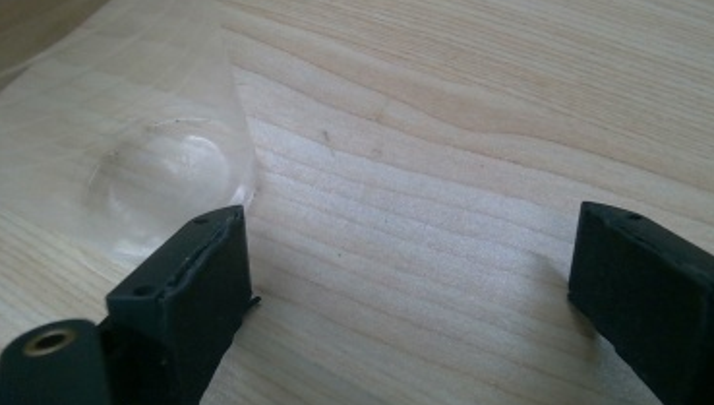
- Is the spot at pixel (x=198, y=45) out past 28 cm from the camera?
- no
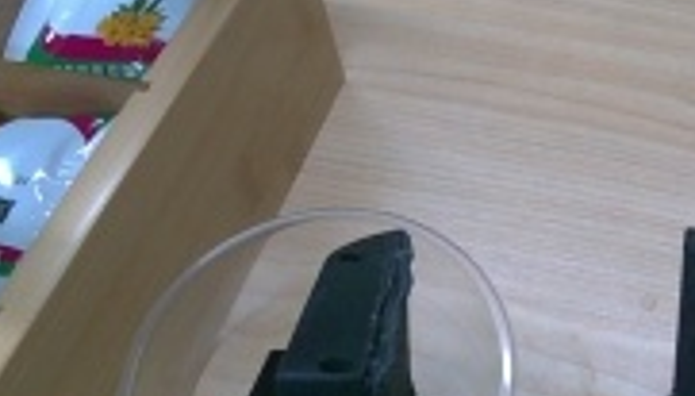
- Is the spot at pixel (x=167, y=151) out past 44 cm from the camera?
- no
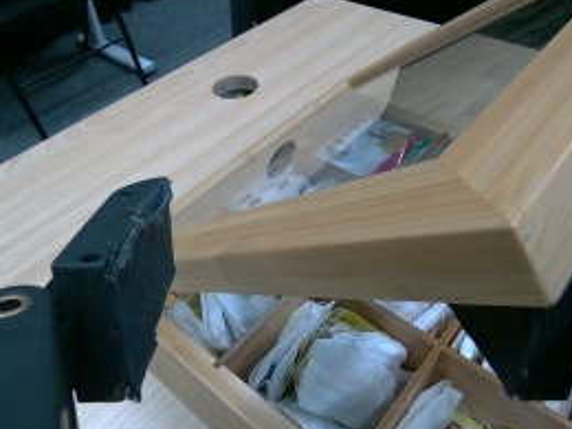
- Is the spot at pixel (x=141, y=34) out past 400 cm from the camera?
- no
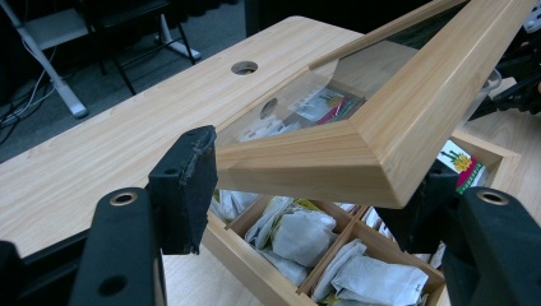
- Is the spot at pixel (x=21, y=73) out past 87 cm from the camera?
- yes
